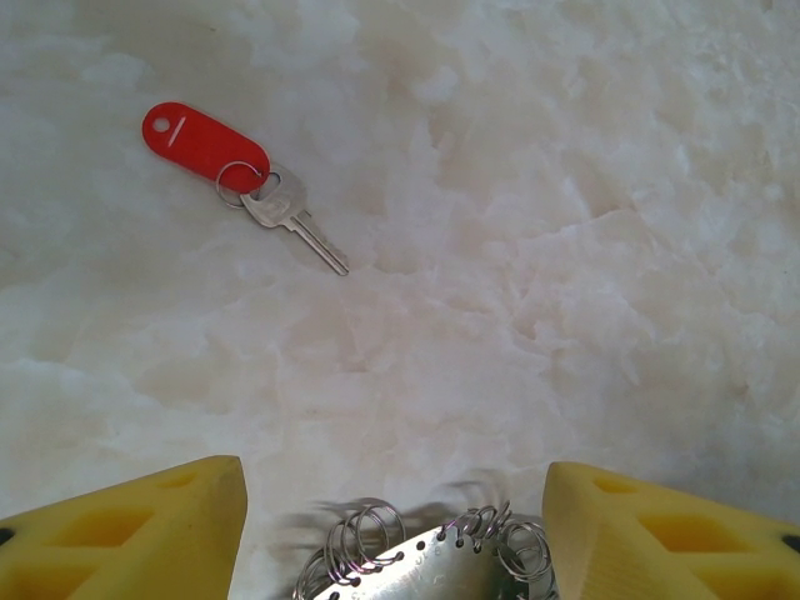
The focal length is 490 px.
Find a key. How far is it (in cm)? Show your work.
Position in the image: (281, 206)
Edge pixels: (269, 191), (348, 270)
Size in pixels = sqrt((348 - 269)**2 + (270 - 191)**2) = 112 px
Actual size ~ 4.5 cm
Distance from the camera = focal length * actual size / size in pixels = 490 * 4.5 / 112 = 19.7 cm
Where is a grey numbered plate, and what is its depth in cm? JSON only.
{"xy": [438, 569], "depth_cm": 20.5}
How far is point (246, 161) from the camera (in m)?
0.191
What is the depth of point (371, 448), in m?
0.205
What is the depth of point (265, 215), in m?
0.196
